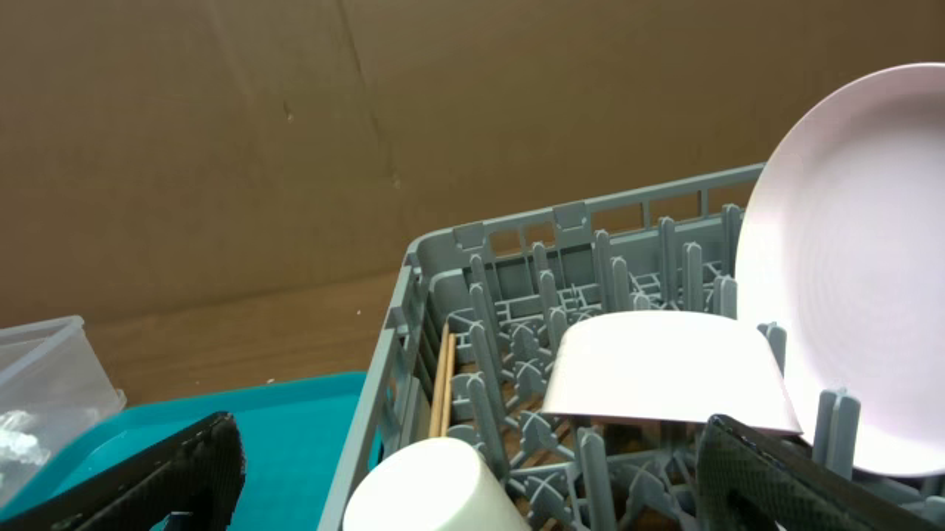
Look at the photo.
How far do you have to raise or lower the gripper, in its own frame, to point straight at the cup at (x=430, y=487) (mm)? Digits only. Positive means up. -73
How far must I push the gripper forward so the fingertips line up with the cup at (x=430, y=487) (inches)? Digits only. 2.0
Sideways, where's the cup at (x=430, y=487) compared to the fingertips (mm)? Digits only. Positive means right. -14
